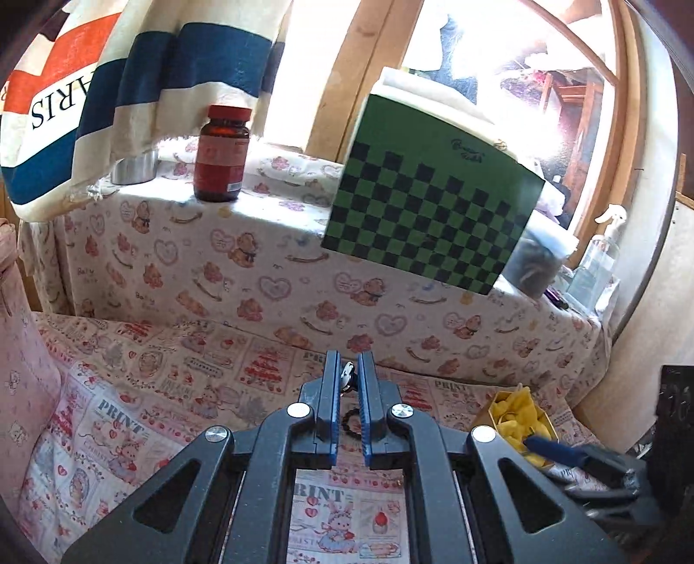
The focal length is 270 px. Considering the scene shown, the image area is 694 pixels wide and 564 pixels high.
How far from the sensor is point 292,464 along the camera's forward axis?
0.206 feet

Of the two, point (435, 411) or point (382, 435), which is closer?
point (382, 435)

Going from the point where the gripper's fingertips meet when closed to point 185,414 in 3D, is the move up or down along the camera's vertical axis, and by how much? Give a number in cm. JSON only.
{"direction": "down", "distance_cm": 7.5}

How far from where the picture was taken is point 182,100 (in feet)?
0.502

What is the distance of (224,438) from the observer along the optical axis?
0.062 metres

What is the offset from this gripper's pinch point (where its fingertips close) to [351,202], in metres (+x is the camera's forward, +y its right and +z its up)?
(0.066, 0.005, 0.102)

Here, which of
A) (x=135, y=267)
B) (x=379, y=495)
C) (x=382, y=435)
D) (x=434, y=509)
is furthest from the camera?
(x=135, y=267)

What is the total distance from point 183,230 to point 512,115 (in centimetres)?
101.7

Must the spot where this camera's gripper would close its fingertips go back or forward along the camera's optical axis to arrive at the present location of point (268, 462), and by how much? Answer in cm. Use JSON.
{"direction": "back", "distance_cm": 7.6}

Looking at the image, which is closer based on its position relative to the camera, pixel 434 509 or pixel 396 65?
pixel 434 509

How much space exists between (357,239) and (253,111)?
182 millimetres

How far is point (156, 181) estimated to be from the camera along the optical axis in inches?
10.12

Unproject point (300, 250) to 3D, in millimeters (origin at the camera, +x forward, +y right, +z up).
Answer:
(243, -42, 37)

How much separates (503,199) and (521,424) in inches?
10.74

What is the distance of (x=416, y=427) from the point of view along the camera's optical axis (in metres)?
0.069

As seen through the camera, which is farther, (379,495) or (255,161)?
(255,161)

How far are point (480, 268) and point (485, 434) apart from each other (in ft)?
0.639

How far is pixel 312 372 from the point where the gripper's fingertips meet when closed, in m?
0.163

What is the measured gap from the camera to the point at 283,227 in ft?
0.774

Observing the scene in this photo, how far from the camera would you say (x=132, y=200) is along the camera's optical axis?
211mm

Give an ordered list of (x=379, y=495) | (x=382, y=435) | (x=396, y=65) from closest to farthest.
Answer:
(x=382, y=435)
(x=379, y=495)
(x=396, y=65)

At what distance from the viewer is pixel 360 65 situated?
273 mm

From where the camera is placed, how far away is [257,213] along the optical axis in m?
0.238

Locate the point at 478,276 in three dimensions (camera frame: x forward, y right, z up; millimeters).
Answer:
(230, 126, 13)

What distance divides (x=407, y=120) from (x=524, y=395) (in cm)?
33.2

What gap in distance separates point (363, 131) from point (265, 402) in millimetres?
246

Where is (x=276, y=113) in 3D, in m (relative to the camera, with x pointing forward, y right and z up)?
(0.320, -0.102, 0.258)
